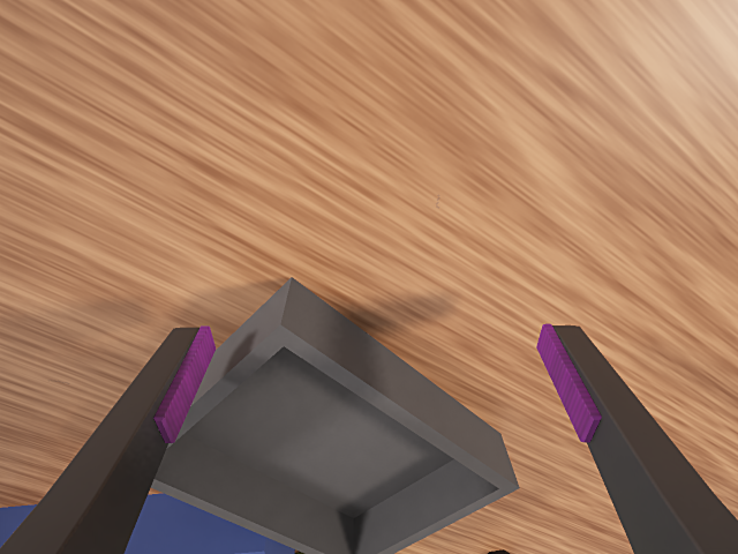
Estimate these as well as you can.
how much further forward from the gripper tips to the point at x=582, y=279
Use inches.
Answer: 0.8 in
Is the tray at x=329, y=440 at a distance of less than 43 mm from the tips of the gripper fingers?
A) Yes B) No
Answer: B
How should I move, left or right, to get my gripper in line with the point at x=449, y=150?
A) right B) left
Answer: A
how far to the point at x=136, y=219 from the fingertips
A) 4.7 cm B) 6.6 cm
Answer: B
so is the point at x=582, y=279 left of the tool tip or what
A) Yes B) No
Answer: B
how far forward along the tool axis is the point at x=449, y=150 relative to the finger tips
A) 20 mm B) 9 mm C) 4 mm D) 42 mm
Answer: A
